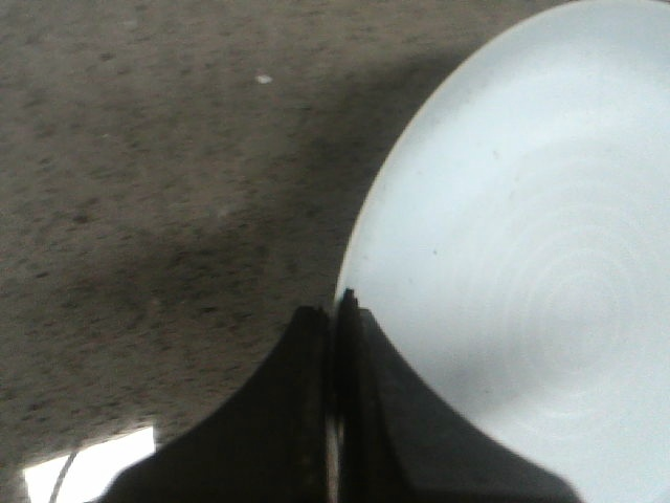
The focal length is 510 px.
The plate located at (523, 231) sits 18 centimetres from the camera.
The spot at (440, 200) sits 17 centimetres from the camera.
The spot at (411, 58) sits 24 centimetres from the camera.
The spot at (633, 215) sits 19 centimetres from the camera.
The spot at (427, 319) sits 17 centimetres from the camera.
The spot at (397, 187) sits 16 centimetres from the camera.
